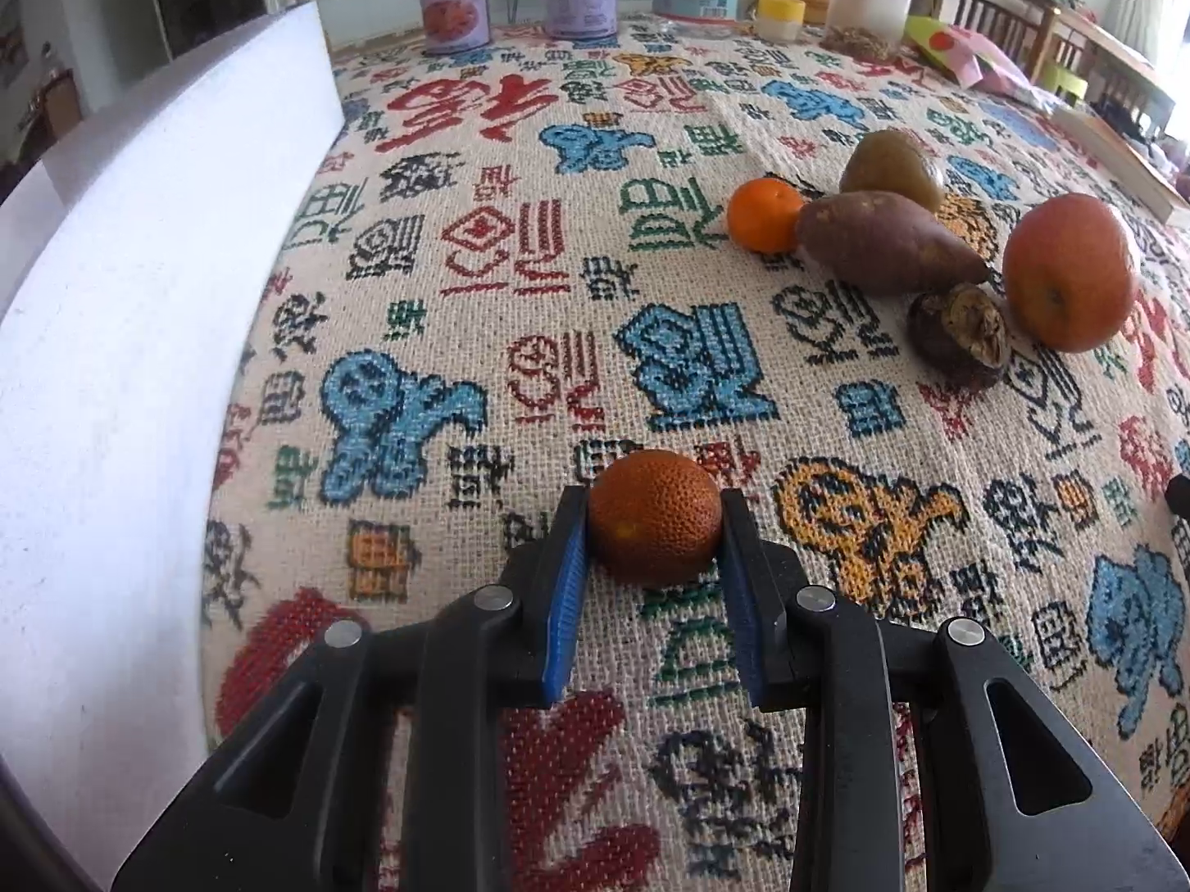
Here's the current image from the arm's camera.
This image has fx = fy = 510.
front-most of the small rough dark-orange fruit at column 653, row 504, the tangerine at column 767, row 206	the small rough dark-orange fruit
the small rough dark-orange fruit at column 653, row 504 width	3 centimetres
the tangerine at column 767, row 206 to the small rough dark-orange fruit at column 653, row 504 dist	13 centimetres
